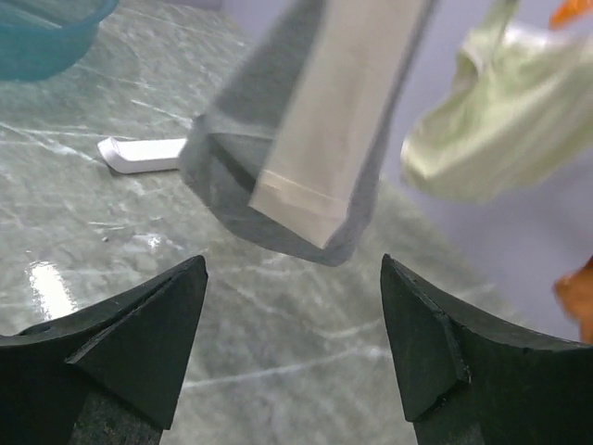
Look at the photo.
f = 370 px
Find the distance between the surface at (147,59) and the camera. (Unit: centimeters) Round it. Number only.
55
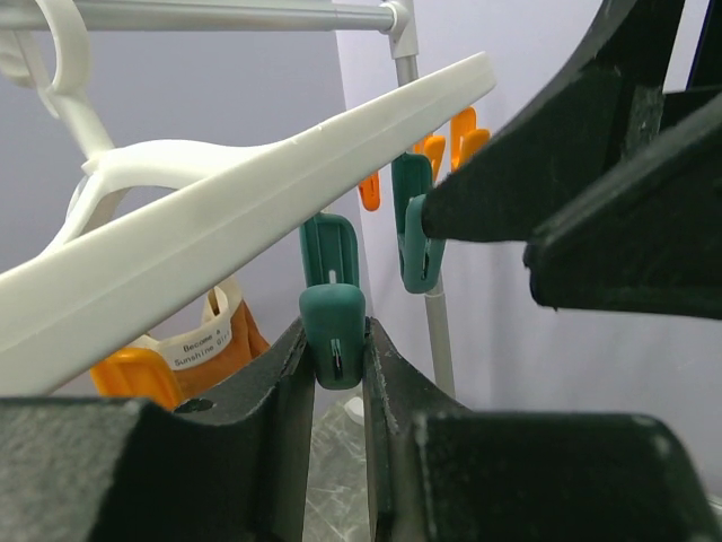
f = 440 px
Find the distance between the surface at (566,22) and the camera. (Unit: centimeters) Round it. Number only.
47
